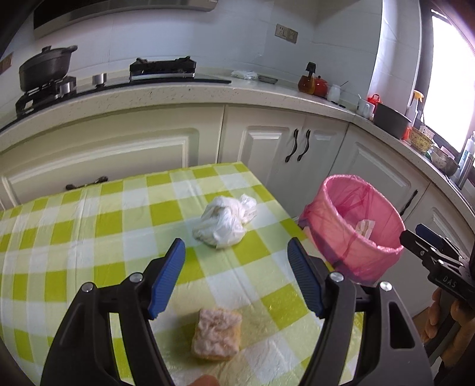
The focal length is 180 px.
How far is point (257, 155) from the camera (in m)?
0.561
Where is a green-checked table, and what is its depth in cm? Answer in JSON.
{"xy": [89, 226], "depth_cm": 25.4}
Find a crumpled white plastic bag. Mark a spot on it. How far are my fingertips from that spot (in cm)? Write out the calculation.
Where the fingertips would meet: pixel (236, 243), depth ≈ 13.1 cm
Crumpled white plastic bag: pixel (224, 221), depth ≈ 24.7 cm
Ahead = object depth - fingertip depth = 24.7 - 13.1 = 11.6 cm
Right of the fingertips ≈ -1.6 cm
Down from the fingertips ≈ 0.1 cm
Straight-line distance = √(ahead² + right² + down²) = √(11.6² + (-1.6)² + 0.1²) = 11.7 cm
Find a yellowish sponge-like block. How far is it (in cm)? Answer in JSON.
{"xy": [216, 338], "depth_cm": 15.1}
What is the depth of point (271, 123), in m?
0.505
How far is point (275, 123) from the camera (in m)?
0.512
